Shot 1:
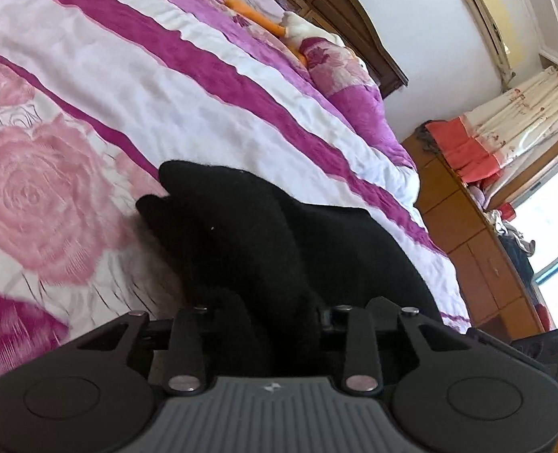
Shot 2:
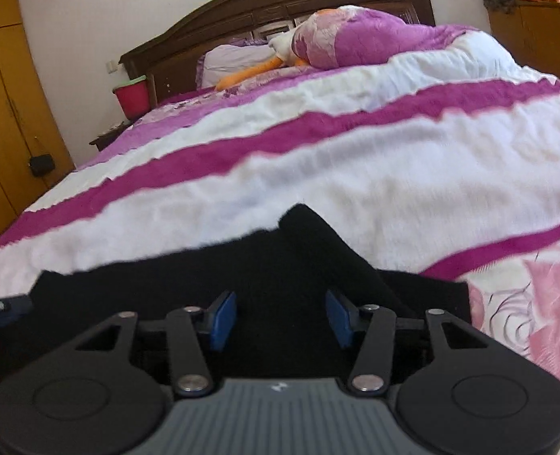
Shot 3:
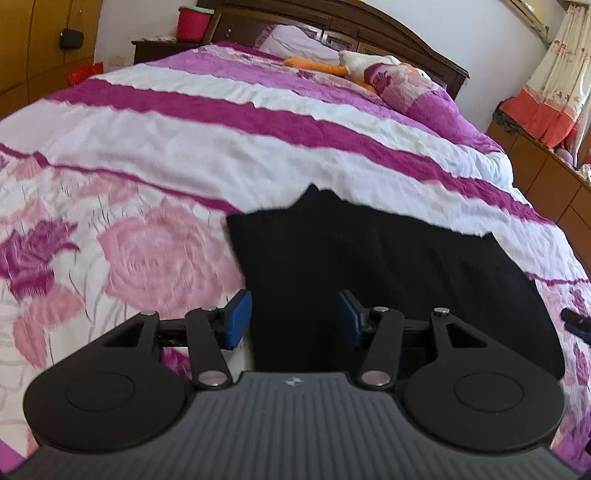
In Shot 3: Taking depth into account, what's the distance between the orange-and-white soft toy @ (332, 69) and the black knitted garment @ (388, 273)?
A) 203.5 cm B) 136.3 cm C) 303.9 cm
B) 136.3 cm
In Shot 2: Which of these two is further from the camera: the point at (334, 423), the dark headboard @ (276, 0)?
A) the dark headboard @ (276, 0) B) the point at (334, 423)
A) the dark headboard @ (276, 0)
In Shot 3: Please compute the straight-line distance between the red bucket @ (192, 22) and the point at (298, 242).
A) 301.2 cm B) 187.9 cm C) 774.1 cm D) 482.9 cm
B) 187.9 cm
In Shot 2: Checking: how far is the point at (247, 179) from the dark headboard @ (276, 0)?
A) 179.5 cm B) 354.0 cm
A) 179.5 cm
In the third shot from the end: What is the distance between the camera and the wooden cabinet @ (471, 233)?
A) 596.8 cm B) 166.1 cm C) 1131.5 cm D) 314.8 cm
B) 166.1 cm
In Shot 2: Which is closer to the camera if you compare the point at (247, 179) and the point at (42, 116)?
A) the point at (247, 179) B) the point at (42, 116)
A) the point at (247, 179)
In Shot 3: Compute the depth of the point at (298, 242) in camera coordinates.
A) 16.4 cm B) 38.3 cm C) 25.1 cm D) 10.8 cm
C) 25.1 cm
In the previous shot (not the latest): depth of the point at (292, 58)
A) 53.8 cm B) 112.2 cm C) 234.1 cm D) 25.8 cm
B) 112.2 cm
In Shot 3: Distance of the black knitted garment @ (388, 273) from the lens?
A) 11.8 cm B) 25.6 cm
B) 25.6 cm
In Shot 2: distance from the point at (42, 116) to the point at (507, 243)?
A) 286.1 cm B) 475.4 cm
A) 286.1 cm
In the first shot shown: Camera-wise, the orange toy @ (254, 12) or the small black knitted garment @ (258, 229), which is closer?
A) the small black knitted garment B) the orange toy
A) the small black knitted garment
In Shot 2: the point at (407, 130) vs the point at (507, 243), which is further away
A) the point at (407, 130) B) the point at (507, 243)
A) the point at (407, 130)
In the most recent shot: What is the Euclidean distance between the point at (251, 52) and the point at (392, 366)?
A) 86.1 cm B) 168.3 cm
B) 168.3 cm
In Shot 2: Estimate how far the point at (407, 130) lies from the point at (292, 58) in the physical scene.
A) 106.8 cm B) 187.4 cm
A) 106.8 cm
